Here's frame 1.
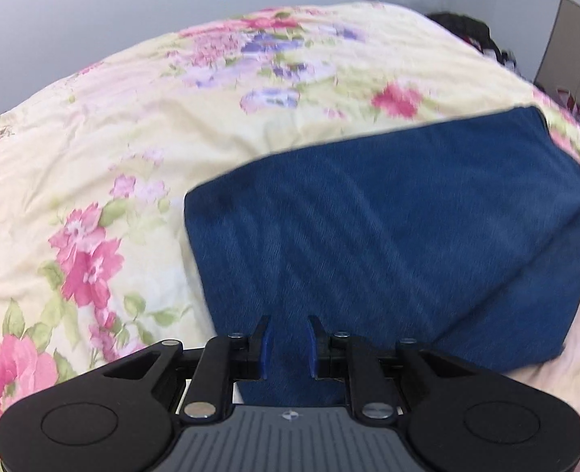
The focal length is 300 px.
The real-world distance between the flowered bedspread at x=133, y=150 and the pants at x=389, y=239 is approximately 29.5 cm.
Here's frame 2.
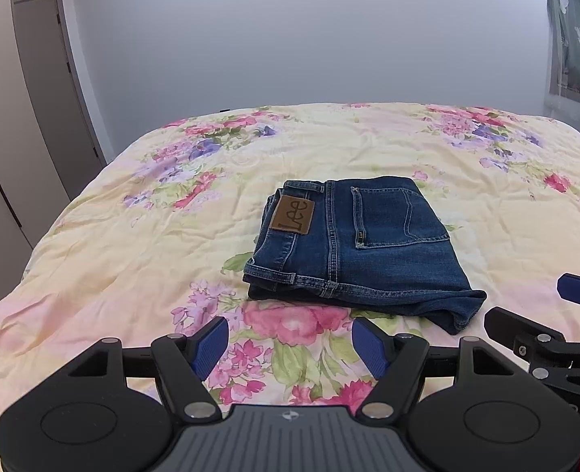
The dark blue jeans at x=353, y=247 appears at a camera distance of 35.3 cm.
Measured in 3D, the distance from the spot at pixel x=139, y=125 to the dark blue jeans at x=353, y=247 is 266.5 cm.
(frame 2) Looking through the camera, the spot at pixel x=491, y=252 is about 37.4 cm away.
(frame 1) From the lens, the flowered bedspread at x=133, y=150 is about 31.4 cm away.
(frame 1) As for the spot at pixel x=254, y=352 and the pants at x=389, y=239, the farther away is the pants at x=389, y=239.
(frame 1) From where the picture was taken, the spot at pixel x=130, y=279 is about 22.6 cm away.
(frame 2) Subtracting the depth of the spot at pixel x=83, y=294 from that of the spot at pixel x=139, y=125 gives 199.9 cm.
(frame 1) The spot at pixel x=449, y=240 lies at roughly 22.0 cm from the camera.
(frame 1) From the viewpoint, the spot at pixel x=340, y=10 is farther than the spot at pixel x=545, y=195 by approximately 38.0 cm.
